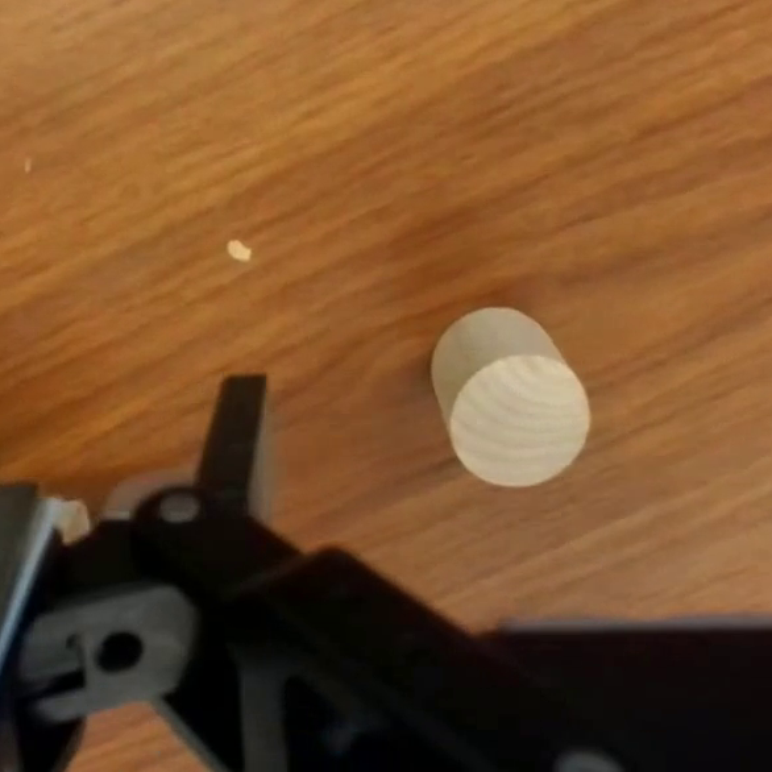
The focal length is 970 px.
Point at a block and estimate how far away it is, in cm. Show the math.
Position in the image: (503, 378)
Opposite edges: (482, 310), (539, 481)
Size in pixels = sqrt((539 - 482)^2 + (481 - 310)^2) = 180 px
Actual size ≈ 3.8 cm
Distance = focal length * actual size / size in pixels = 970 * 3.8 / 180 = 20.5 cm
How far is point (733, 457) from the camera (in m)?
0.230
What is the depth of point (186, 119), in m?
0.201
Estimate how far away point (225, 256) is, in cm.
21.0
